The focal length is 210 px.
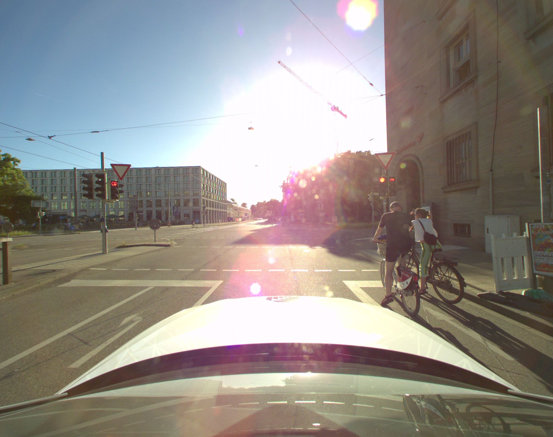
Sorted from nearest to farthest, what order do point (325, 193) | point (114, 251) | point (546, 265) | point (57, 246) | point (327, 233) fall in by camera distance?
point (546, 265) < point (114, 251) < point (57, 246) < point (327, 233) < point (325, 193)

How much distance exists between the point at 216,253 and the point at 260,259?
240cm

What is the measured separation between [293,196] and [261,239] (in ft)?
105

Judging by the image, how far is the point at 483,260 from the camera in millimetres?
6091

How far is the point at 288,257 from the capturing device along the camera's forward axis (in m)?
8.16

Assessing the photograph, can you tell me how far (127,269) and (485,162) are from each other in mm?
12834

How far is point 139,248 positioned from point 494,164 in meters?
15.4

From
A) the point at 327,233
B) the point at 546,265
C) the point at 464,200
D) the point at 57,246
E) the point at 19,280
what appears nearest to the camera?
the point at 546,265

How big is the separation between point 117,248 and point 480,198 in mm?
17078

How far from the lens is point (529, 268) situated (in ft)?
11.7

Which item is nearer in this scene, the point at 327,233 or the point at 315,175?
the point at 327,233

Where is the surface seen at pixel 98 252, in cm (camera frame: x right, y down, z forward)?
(-884, 167, 1004)

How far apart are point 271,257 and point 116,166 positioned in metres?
7.89

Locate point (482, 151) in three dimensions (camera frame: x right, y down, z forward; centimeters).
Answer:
(747, -242, 766)

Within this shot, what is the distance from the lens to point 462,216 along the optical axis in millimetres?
8593

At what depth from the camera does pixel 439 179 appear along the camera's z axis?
978cm

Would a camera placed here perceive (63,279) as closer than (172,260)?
Yes

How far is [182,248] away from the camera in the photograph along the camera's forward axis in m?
10.8

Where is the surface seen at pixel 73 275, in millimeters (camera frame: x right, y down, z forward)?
(-5720, 1593, 5708)

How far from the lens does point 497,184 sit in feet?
23.4

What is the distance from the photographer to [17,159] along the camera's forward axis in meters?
42.2

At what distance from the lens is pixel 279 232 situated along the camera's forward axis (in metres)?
21.3

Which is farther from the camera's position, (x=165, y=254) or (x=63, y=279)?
(x=165, y=254)
